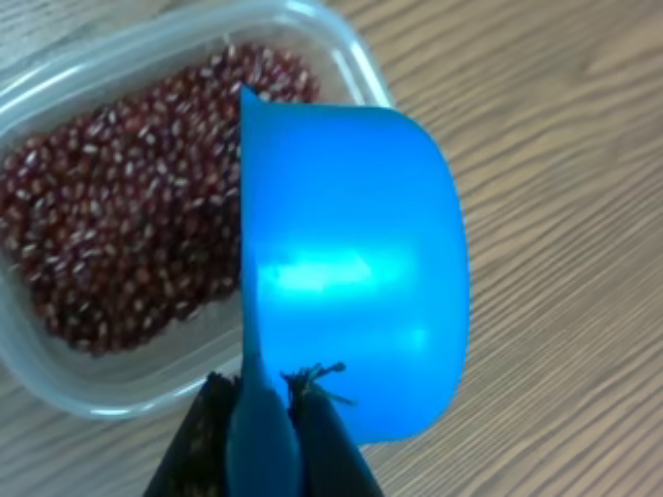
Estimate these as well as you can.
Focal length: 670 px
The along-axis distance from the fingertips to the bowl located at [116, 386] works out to 3.9in.
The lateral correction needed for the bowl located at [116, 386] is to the left.
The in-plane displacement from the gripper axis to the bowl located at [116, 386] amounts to 2.2in left and 3.4in down.
